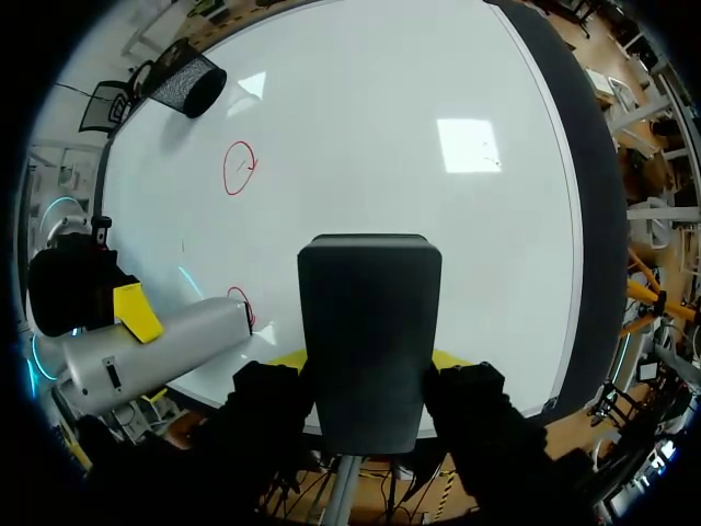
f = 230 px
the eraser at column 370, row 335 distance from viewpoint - 83 mm.
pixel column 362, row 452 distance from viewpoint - 97 mm.
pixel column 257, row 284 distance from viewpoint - 210 mm.
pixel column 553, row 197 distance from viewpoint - 160 mm.
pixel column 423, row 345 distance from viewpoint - 85 mm.
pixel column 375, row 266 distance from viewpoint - 77 mm.
